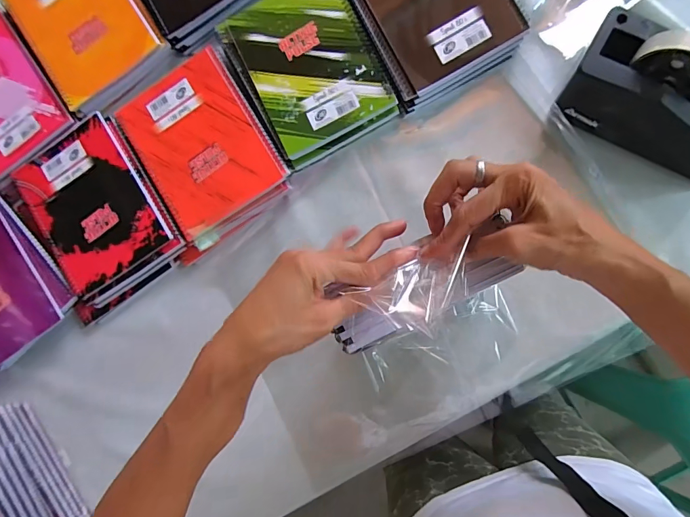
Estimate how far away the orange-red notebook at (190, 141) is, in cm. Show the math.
Endpoints: (156, 83), (240, 223)
Real size ≈ 20.7 cm
Apparent size = √((240 - 156)² + (223 - 83)²) = 163 px
Focal length ≈ 390 px
Depth = focal length × real size / apparent size = 390 × 20.7 / 163 = 49.5 cm
